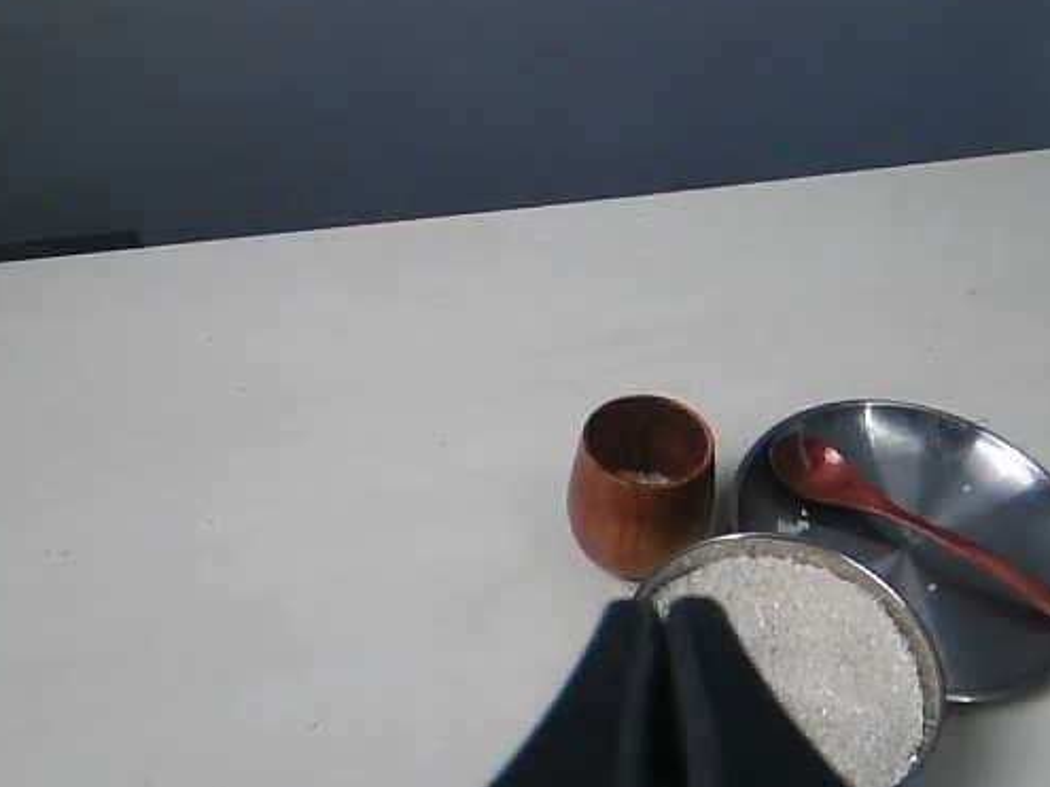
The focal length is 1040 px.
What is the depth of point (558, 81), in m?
1.040
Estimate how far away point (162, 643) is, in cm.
49.2
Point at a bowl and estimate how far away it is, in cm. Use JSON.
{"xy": [923, 667], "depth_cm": 45.4}
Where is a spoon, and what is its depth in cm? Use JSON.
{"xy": [993, 567], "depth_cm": 56.1}
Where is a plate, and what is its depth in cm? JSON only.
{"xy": [1036, 618], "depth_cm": 54.8}
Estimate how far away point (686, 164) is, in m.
1.158
